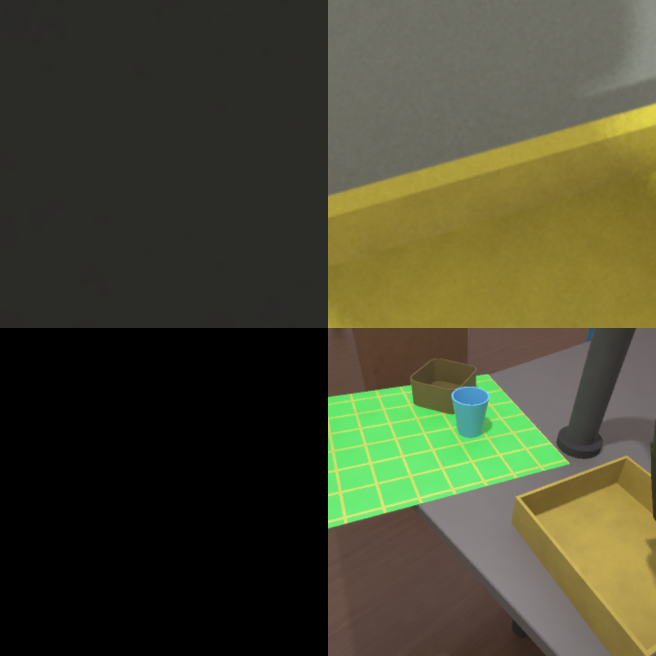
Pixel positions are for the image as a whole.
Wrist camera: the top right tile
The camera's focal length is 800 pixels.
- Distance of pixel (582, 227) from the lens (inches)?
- 9.5 in
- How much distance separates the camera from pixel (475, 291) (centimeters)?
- 23.4 cm
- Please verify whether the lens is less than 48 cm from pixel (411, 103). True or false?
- True
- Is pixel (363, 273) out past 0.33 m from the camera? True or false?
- False
